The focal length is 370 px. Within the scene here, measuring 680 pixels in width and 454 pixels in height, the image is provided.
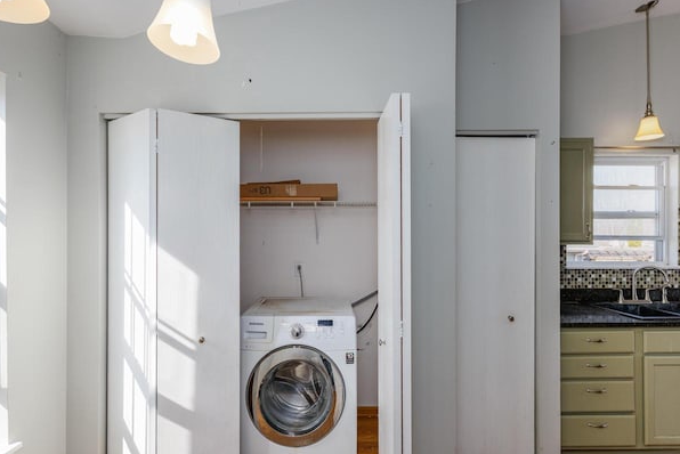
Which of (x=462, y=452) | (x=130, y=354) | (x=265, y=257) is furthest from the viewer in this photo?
(x=265, y=257)

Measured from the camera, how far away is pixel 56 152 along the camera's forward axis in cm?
185

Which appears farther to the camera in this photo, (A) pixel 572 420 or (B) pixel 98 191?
(A) pixel 572 420

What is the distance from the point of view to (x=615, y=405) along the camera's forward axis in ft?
7.61

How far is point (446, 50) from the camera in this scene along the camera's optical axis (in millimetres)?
1953

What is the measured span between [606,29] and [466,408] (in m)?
2.90

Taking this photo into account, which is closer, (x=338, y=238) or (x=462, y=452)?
(x=462, y=452)

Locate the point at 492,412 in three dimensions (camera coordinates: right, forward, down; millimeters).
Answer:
(916, 2234, 1118)

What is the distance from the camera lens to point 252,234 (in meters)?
2.80

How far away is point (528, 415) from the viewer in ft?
7.30

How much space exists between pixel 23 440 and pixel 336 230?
2053 millimetres

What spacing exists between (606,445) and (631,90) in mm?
2484

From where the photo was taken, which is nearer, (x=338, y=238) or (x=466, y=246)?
(x=466, y=246)

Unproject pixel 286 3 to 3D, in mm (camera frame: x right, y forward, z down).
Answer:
(-279, 1959, -1164)

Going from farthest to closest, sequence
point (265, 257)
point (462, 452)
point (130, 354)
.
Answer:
point (265, 257) → point (462, 452) → point (130, 354)

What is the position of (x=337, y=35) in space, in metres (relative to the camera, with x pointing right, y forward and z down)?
(-0.02, 1.96, -1.00)

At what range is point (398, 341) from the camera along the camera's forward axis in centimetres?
151

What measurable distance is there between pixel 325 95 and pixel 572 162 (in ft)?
5.77

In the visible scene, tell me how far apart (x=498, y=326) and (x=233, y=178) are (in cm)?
176

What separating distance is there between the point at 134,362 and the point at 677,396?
3181 mm

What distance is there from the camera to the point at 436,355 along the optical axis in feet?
6.35

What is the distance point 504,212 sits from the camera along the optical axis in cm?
226

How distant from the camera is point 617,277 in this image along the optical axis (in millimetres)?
2838
